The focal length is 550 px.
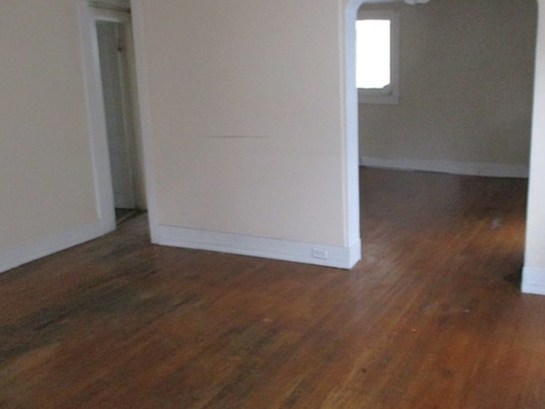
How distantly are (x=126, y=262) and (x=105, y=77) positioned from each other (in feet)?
7.74

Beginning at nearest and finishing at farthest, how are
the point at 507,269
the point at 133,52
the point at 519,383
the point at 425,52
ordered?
the point at 519,383 < the point at 507,269 < the point at 133,52 < the point at 425,52

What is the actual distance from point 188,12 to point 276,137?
1.24 metres

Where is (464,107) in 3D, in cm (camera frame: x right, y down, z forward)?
(257, -130, 724)

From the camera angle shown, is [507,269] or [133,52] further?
[133,52]

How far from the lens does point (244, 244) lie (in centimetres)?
458

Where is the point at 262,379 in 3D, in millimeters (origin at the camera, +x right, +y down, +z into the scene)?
(-46, 867, 2774)

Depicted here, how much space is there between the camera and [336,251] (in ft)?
13.7

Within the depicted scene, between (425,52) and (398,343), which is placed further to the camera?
(425,52)

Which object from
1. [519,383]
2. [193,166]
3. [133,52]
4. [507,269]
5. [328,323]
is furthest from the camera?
[133,52]

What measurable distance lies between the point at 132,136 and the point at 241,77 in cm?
228

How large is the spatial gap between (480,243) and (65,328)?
324 centimetres

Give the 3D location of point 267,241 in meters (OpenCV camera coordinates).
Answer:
(-0.04, 0.29, 4.46)

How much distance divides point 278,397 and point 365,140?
19.6ft

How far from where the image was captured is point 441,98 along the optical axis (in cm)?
737

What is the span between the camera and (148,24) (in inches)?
181

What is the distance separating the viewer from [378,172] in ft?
25.5

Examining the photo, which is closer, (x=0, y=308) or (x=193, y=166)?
(x=0, y=308)

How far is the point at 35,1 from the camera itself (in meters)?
4.60

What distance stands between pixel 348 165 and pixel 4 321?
2510 millimetres

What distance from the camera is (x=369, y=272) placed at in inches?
161

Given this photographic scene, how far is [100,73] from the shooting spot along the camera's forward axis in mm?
5649

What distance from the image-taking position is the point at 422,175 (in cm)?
742
